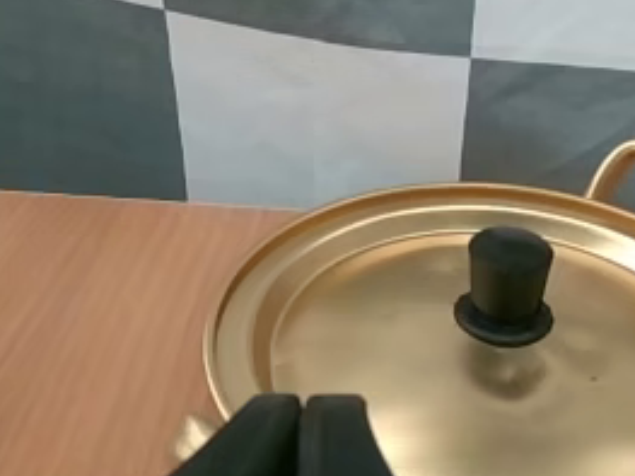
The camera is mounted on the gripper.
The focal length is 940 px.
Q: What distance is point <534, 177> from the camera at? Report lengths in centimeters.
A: Somewhere near 45.5 centimeters.
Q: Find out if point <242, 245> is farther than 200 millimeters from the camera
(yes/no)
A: yes
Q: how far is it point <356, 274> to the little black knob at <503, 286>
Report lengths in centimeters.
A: Around 6.5 centimeters, point to point.
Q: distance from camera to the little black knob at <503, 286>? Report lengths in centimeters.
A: The depth is 25.2 centimeters.
